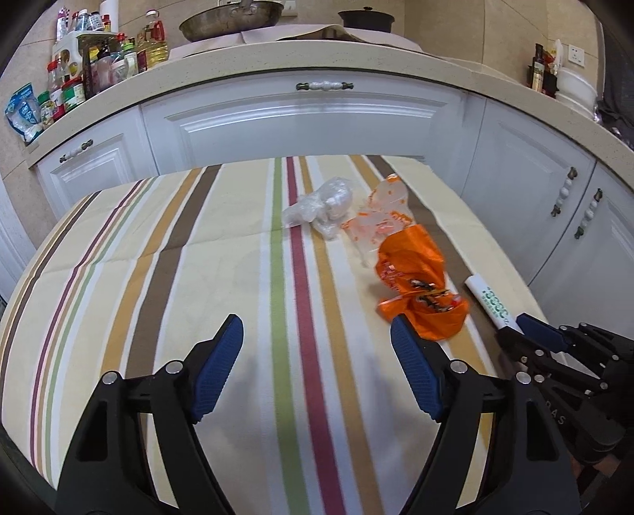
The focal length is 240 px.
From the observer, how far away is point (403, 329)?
0.10 meters

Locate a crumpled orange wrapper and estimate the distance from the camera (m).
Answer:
[416,285], 0.151 m

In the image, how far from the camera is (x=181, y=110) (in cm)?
37.7

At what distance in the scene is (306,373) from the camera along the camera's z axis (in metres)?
0.15

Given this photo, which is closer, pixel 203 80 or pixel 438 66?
pixel 203 80

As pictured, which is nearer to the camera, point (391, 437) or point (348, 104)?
point (391, 437)

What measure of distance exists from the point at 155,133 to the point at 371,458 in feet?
2.00

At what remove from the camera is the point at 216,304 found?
18.7 cm

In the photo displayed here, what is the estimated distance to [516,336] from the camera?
0.13m

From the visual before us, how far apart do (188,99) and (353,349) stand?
1.689ft

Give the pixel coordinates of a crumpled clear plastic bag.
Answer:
(325, 206)

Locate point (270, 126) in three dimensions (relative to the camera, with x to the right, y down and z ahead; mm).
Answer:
(-100, -274, 458)

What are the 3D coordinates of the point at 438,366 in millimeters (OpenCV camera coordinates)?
(43, 40, 75)

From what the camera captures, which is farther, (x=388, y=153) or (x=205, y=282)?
(x=388, y=153)

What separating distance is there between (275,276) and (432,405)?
0.17 m

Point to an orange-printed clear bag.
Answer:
(380, 221)

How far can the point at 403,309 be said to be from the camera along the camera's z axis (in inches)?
6.43

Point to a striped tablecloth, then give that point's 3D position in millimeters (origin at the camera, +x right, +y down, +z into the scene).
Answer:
(158, 277), at (-159, 21, 206)

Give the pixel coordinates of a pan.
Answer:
[230,20]

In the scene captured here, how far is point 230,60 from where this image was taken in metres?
0.32

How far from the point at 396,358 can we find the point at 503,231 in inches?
22.44

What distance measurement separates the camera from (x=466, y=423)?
4.7 centimetres
